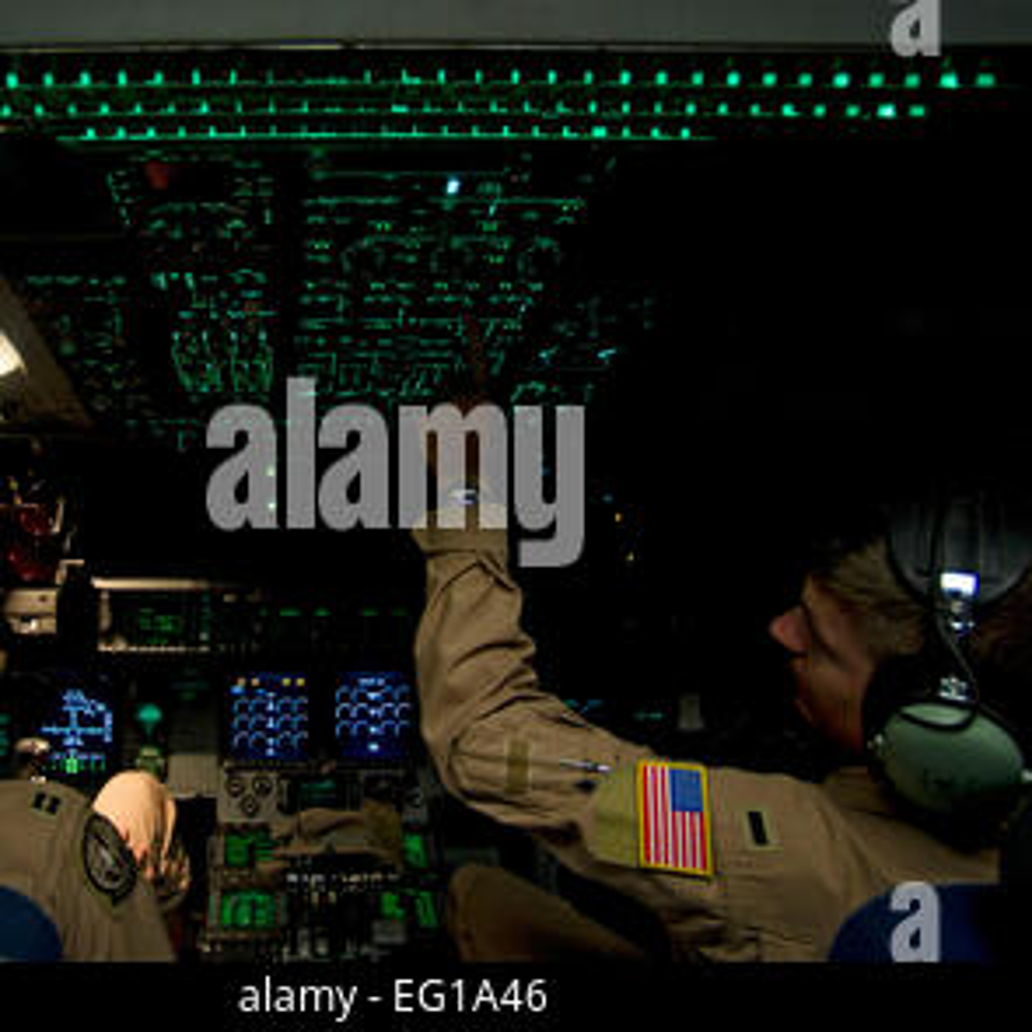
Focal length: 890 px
**Question:** What is the longest dimension of the headset earcup seen at (949,760), in mm?
**Answer:** 101

**Question:** Need the american flag patch seen at (673,816)'s length. Report lengths in mm.
**Answer:** 82

**Question:** Give me the direct distance from the headset earcup seen at (949,760) to the headset seen at (942,676). Report lengths in mm.
**Answer:** 58

**Question:** In this picture, how far from the camera is the tan flight suit seen at (596,809), in mm?
**Answer:** 656

